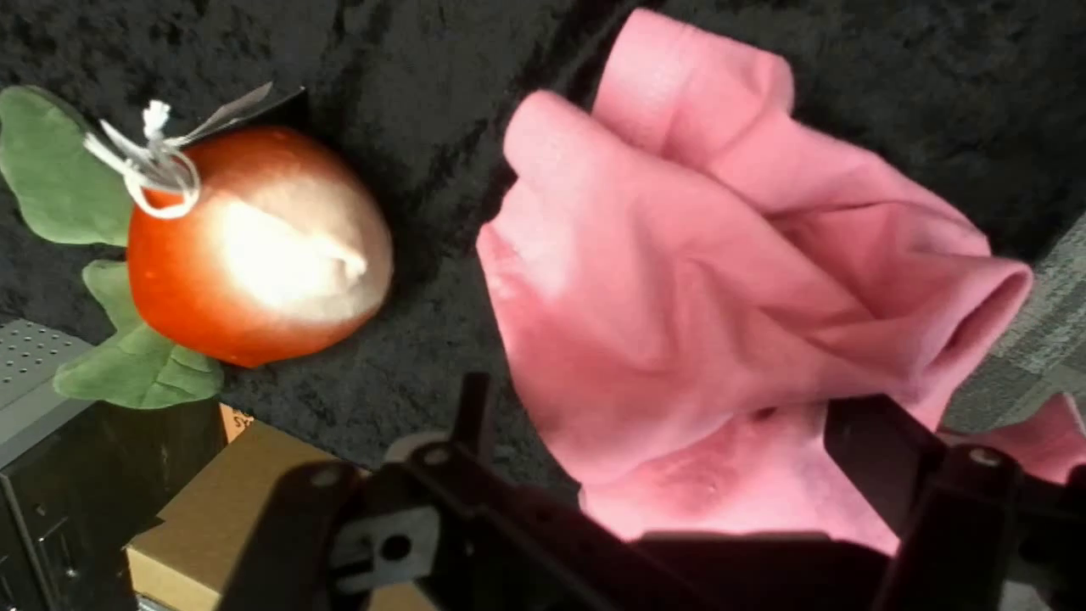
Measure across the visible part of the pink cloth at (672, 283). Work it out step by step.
Real span: about 12.3 cm
Opposite edges: (505, 196), (941, 423)
Span in pixels = sqrt((941 - 505)^2 + (423 - 196)^2) = 492 px
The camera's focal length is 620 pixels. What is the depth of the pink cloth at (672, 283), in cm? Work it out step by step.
Depth = focal length * real span / span in pixels = 620 * 12.3 / 492 = 15.5 cm
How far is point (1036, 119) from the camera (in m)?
0.16
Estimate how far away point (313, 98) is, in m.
0.22
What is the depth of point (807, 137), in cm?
15.3
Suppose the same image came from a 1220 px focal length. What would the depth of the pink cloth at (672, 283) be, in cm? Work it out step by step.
Depth = focal length * real span / span in pixels = 1220 * 12.3 / 492 = 30.5 cm
